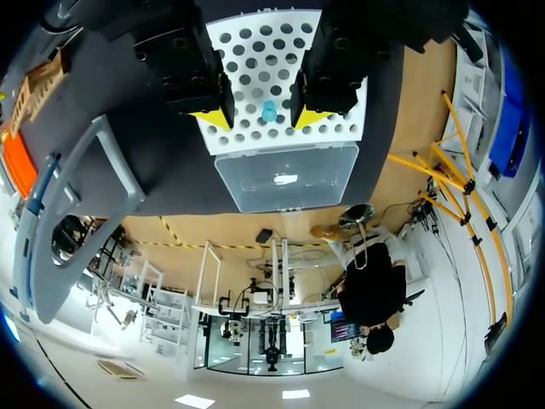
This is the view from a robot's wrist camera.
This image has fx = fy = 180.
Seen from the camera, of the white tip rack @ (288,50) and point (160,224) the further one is point (160,224).
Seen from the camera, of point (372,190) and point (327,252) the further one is point (327,252).
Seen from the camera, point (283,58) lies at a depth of 9.1 centimetres.
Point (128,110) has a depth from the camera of 16.6 centimetres.
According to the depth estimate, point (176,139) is 20.4 centimetres from the camera.
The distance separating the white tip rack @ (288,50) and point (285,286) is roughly 157.1 centimetres.
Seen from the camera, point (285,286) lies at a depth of 138.9 centimetres.
